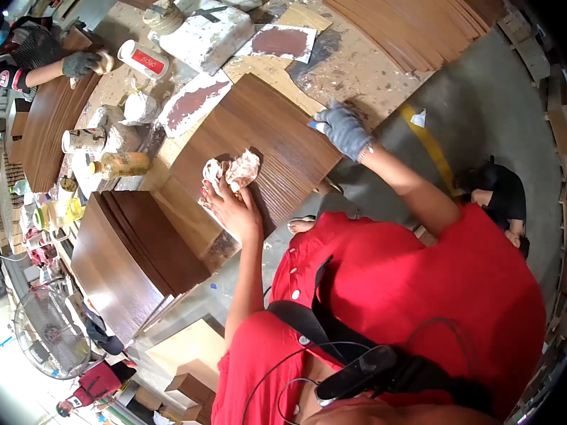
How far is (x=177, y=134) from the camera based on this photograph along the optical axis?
0.526 m

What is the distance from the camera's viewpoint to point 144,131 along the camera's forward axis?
539 mm

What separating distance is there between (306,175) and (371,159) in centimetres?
16.7

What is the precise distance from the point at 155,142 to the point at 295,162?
41.9 centimetres

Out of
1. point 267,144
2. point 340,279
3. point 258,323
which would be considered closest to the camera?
point 340,279

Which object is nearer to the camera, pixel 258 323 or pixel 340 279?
pixel 340 279

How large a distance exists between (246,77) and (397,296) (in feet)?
1.791

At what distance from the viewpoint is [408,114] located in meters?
1.256

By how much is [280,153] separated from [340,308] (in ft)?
1.240

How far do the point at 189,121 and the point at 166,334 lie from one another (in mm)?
2214

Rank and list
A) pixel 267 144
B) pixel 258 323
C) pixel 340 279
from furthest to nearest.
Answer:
pixel 267 144 > pixel 258 323 > pixel 340 279

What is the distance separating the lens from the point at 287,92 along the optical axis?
476 mm

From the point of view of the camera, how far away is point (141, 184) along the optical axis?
1.879ft

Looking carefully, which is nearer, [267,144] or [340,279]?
[340,279]

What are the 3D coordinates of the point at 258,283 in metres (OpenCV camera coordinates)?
(-0.052, 0.149, 0.437)

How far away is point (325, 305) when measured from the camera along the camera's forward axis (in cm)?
20.8

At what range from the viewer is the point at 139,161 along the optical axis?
504 millimetres

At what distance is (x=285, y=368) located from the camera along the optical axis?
0.584 ft

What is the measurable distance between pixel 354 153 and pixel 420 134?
52.22 inches

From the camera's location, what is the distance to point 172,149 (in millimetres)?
536

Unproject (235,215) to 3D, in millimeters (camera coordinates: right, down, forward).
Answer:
(-106, 6, 473)

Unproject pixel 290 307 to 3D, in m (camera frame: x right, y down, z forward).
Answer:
(0.009, 0.115, 0.245)
